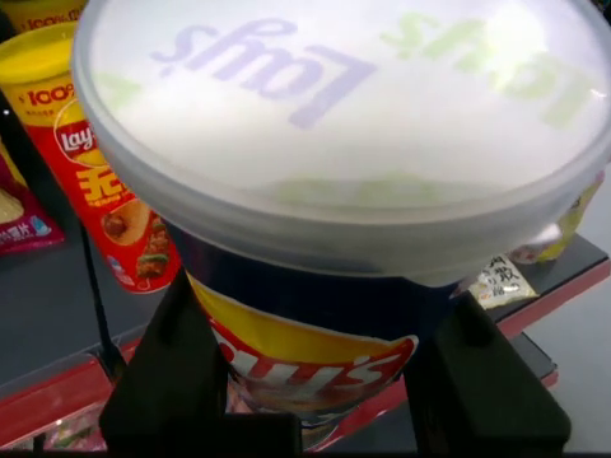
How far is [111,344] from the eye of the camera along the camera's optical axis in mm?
322

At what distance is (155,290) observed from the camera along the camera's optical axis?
34.9cm

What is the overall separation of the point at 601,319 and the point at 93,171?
4.976ft

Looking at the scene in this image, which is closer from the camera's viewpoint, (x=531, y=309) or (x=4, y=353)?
(x=4, y=353)

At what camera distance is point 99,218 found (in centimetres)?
28.8

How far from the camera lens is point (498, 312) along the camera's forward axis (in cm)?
77.5

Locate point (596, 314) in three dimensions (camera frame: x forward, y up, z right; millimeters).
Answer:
(1336, -266, 894)

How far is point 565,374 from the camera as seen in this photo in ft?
3.946

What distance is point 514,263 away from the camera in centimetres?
86.5

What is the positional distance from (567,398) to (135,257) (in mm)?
1259

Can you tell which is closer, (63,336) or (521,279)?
(63,336)

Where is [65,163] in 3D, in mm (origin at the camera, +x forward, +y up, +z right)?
(253, 42, -153)

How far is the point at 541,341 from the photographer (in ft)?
4.190

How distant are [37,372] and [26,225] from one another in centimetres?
15.5

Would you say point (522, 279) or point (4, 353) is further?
point (522, 279)

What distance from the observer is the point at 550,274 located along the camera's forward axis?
2.828ft

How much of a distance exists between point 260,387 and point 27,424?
31.8 cm

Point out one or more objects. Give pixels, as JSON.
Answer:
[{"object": "blue can", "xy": [308, 323]}]
